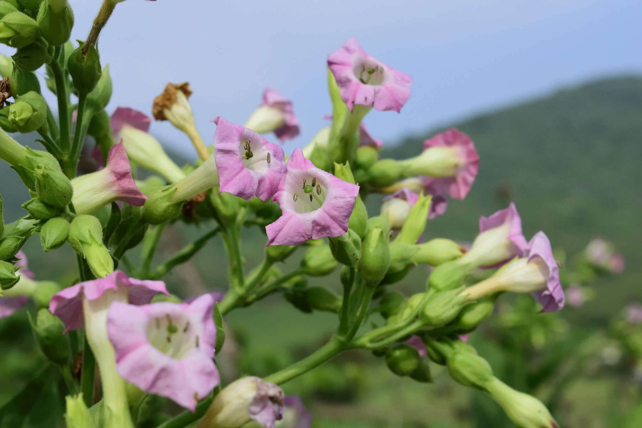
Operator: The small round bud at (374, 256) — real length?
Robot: 18 mm
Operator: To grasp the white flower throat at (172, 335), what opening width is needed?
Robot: 13 mm
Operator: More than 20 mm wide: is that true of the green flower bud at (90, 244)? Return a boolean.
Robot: false
